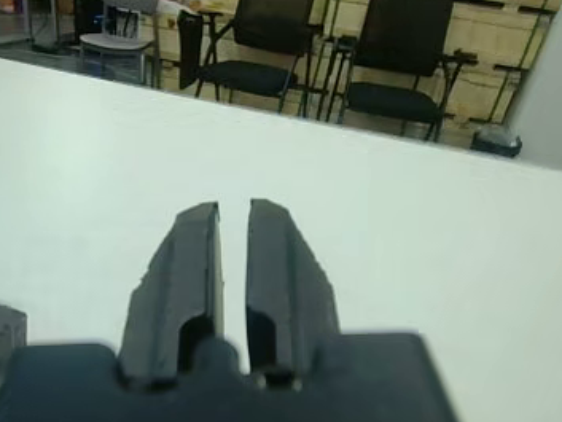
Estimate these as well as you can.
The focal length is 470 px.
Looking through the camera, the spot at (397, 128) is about 2628 mm away.
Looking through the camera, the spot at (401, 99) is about 2366 mm away.
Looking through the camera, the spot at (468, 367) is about 287 mm away.
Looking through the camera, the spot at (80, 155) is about 468 mm away.
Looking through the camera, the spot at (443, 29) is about 2448 mm away.
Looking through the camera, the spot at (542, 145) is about 2533 mm away.
